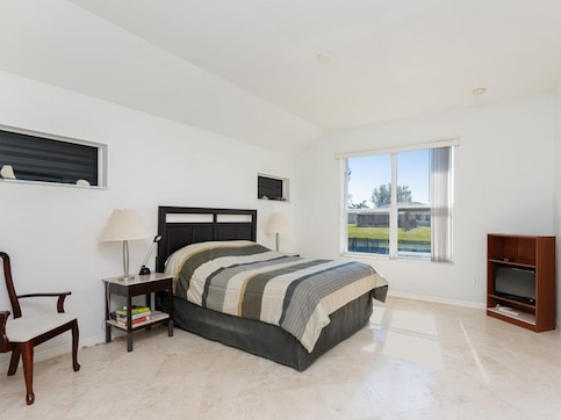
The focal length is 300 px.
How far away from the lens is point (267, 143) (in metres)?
4.98

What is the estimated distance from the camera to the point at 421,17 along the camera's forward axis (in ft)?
7.32

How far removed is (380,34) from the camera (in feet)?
8.06

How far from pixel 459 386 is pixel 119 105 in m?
3.94

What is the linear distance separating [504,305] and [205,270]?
362cm

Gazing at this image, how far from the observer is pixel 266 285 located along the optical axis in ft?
8.48

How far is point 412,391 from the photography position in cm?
194

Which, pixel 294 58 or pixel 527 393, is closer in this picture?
pixel 527 393

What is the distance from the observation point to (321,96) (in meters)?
3.77

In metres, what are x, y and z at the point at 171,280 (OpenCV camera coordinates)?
(-1.08, 0.72, 3.19)

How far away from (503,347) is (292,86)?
11.2 feet

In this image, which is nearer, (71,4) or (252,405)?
(252,405)

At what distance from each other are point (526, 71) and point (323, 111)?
235 centimetres

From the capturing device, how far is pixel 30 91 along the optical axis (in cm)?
281

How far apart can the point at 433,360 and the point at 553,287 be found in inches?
70.1

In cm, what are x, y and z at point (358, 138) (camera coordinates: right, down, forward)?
(130, -116, 491)

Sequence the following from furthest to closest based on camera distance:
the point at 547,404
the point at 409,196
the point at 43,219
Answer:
the point at 409,196, the point at 43,219, the point at 547,404

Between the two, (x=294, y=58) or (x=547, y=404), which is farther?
(x=294, y=58)

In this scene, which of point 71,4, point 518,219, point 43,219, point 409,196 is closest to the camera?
point 71,4

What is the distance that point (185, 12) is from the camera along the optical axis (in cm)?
236

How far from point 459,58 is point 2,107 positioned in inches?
153

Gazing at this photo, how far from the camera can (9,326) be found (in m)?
2.25

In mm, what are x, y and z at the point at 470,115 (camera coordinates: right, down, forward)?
(2566, -1269, 3863)
